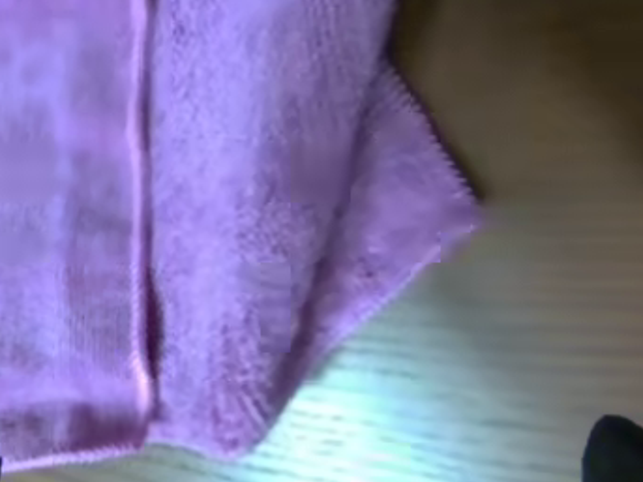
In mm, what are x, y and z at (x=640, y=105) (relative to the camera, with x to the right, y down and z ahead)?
(71, -30, 140)

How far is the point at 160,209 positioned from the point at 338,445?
89 millimetres

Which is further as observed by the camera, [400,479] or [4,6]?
[4,6]

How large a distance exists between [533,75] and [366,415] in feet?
0.326

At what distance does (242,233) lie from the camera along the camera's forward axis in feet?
0.549

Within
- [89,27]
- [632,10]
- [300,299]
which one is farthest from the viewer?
[89,27]

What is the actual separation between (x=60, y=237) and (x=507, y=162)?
0.144 m

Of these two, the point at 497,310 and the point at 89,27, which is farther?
the point at 89,27

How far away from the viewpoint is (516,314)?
155mm

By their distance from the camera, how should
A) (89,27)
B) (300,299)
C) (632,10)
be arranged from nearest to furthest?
(632,10)
(300,299)
(89,27)

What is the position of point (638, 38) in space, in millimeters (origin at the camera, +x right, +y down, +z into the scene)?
(70, -45, 138)

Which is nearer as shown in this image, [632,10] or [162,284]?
[632,10]

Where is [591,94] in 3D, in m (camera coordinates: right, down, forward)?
(0.062, -0.034, 0.143)

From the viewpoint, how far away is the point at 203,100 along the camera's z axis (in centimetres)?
17.8

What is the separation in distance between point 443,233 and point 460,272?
11mm

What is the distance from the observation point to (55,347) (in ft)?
0.664

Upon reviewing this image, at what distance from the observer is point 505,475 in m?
0.161

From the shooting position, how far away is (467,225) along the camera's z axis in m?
0.156

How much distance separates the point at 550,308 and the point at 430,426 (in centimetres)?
4.5

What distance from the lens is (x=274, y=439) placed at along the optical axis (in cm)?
18.5

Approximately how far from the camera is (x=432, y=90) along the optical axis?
155 mm

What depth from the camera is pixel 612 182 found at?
5.66 inches

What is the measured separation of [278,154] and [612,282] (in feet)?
0.285
